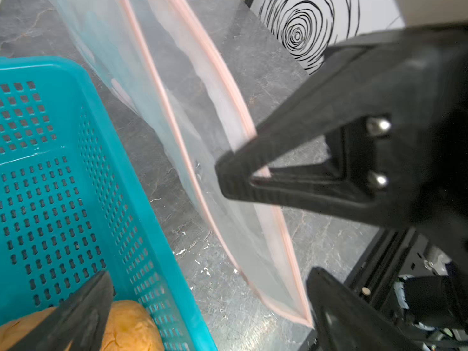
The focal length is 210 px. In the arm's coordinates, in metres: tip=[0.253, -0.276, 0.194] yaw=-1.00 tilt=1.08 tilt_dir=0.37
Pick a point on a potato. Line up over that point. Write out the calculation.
Potato: pixel (132, 326)
Going straight down, the gripper lands at: (168, 293)
Error right in the picture ≈ -0.020 m
Error up in the picture ≈ -0.020 m
Picture right, in the arm's axes = (cos(yaw), sin(yaw)) = (cos(-1.00), sin(-1.00)) = (0.540, -0.841)
Picture up, in the arm's axes = (-sin(yaw), cos(yaw)) = (0.841, 0.540)
Move = error right * picture right + error up * picture up = -0.020 * (0.540, -0.841) + (-0.020) * (0.841, 0.540) = (-0.028, 0.006) m
Goal = tip + move = (0.253, -0.276) + (-0.028, 0.006) = (0.225, -0.270) m
Distance to move = sqrt((-0.028)^2 + 0.006^2) = 0.029 m
Lined up before moving (within 0.02 m)? 0.029 >= 0.02, so no
